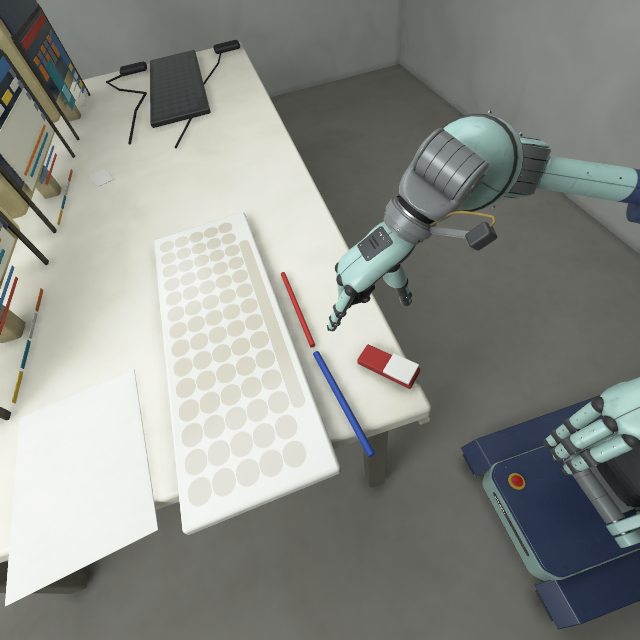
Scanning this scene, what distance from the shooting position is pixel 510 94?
7.756 ft

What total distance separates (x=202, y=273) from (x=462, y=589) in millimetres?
1250

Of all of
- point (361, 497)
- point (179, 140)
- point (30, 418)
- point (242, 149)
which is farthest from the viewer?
point (179, 140)

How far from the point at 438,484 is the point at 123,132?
2.031 metres

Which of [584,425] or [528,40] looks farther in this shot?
[528,40]

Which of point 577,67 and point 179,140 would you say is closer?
point 179,140

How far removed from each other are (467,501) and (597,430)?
3.498 ft

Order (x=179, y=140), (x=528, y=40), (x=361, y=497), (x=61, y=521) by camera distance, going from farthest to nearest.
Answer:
(x=528, y=40) > (x=179, y=140) > (x=361, y=497) > (x=61, y=521)

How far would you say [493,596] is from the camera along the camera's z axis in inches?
44.60

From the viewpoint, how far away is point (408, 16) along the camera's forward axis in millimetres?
3226

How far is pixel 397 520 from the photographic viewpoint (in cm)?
128.6

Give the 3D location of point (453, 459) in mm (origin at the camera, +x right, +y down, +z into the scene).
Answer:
(501, 524, 1383)

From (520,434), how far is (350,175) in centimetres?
198.0

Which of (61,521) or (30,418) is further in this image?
(30,418)

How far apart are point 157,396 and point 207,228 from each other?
55.7 cm

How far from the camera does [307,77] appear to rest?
11.449 ft

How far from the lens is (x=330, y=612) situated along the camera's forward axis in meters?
1.157

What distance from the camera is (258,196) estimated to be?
4.181 feet

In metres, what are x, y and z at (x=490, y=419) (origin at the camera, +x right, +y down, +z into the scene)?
(0.674, 0.393, 1.455)

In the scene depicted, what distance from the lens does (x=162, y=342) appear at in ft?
3.080

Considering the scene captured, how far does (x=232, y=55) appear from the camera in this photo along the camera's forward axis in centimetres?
217.1

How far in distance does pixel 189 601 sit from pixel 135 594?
0.643 feet

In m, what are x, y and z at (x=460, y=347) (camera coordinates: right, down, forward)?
(0.634, 0.124, 1.663)
